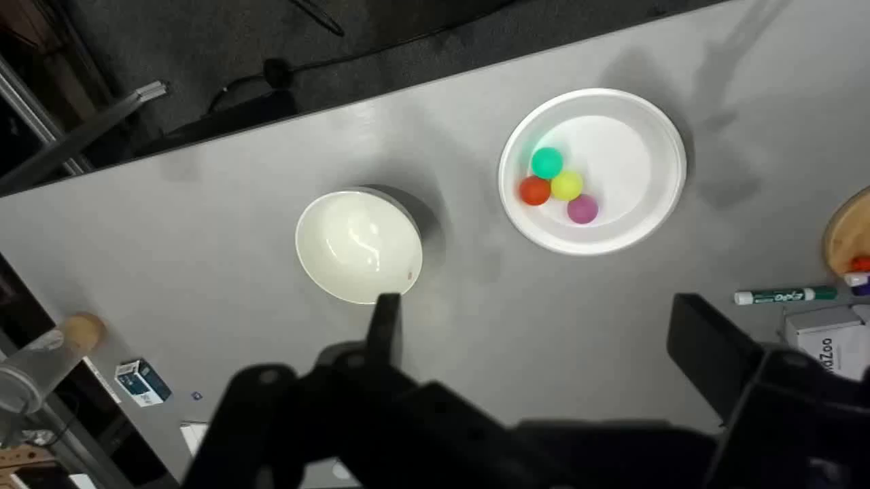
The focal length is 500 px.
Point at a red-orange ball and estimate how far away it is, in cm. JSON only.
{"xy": [533, 185], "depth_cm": 62.9}
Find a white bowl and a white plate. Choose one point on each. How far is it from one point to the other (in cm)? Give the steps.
White bowl: at (357, 235), depth ~ 73.1 cm
White plate: at (612, 133), depth ~ 61.3 cm
Gap across the image ~ 35.3 cm
Depth gap = 73.1 - 61.3 = 11.8 cm
Distance = sqrt(gap across the image**2 + depth gap**2) = sqrt(35.3**2 + 11.8**2) = 37.2 cm
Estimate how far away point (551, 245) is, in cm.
67.6
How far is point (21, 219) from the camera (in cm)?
83.5
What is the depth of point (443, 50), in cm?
131.6
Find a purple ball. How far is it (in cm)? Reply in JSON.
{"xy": [581, 206], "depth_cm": 63.5}
